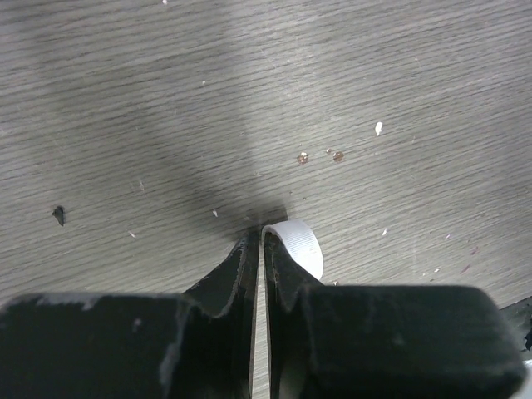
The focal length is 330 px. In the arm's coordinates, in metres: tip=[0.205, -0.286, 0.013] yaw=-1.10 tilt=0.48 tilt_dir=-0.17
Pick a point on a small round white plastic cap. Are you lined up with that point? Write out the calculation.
Small round white plastic cap: at (300, 241)
Spot straight below the gripper: (257, 236)
Gap right in the picture ≈ 0.012 m
Gap up in the picture ≈ 0.008 m
Picture right, in the arm's axes = (cos(yaw), sin(yaw)) = (cos(-1.10), sin(-1.10)) = (0.454, -0.891)
Picture up, in the arm's axes = (-sin(yaw), cos(yaw)) = (0.891, 0.454)
Move = gap right · picture right + gap up · picture up = 0.012 · (0.454, -0.891) + 0.008 · (0.891, 0.454) = (0.013, -0.007) m
New position = tip + move = (0.205, -0.286) + (0.013, -0.007) = (0.218, -0.293) m
Distance to move = √(0.013² + (-0.007)²) = 0.015 m
Lined up (within 0.02 m)? 0.015 < 0.02, so yes
